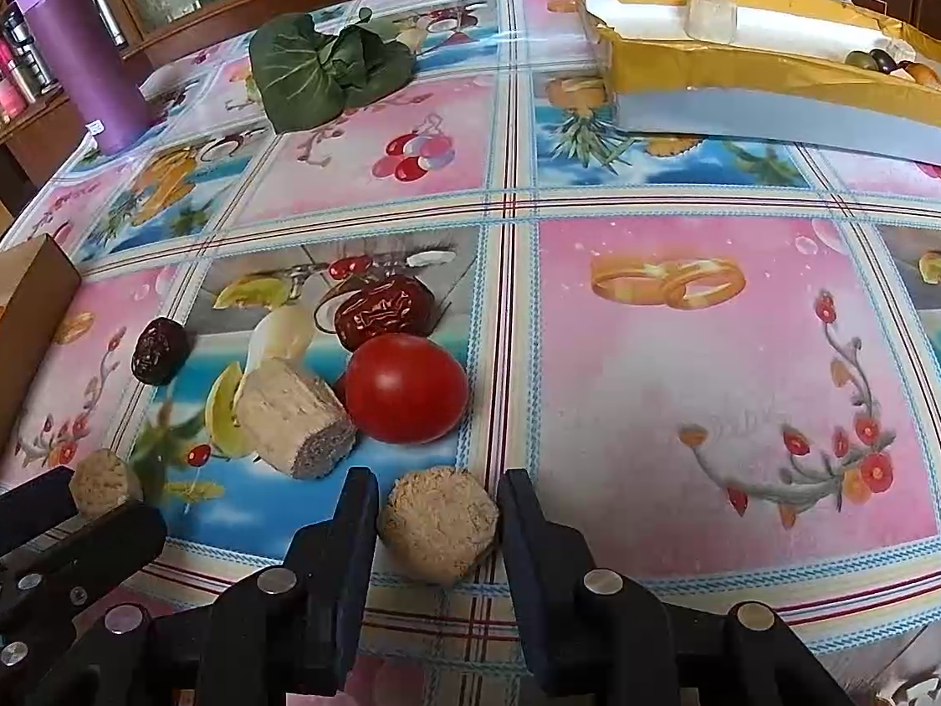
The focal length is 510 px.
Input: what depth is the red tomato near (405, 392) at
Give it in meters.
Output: About 0.126 m from the camera.
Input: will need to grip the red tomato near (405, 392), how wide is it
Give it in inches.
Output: Close to 1.3 in.
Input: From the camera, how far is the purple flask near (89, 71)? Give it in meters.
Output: Around 0.331 m.
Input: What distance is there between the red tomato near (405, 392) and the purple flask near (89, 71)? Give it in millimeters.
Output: Looks like 443 mm.
